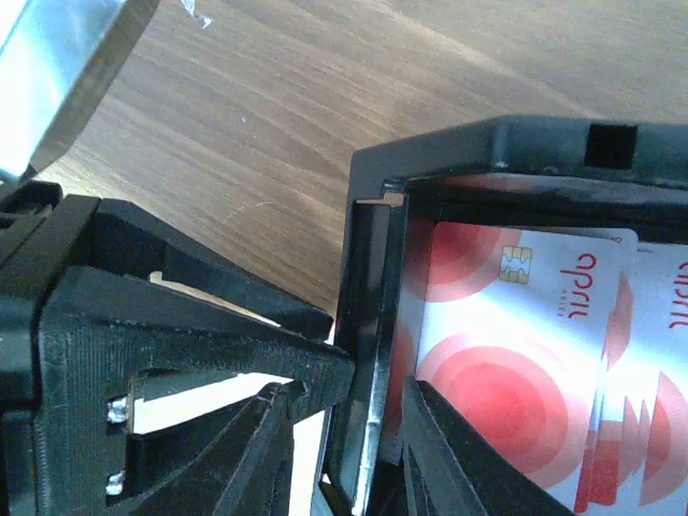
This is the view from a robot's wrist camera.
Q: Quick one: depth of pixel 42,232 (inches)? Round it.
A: 4 in
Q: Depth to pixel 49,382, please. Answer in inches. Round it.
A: 3 in
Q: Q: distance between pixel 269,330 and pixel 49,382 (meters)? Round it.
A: 0.05 m
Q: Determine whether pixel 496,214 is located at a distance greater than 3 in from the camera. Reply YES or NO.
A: YES
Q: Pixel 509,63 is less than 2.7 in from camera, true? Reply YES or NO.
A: NO
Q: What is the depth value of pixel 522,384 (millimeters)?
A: 130 mm
